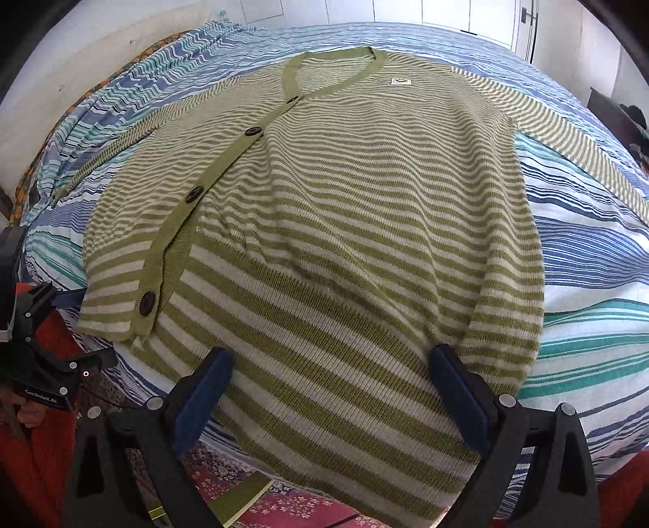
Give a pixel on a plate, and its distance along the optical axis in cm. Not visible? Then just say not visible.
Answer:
not visible
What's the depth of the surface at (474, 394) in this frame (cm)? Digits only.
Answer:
6.6
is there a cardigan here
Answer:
Yes.
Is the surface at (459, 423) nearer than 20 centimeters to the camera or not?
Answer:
Yes.
